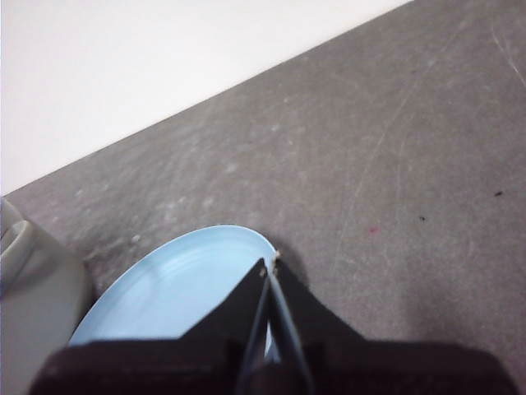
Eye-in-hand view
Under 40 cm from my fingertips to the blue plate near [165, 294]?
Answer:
yep
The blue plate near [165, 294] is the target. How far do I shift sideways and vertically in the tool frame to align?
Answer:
left by 9.5 cm, then down by 13.5 cm
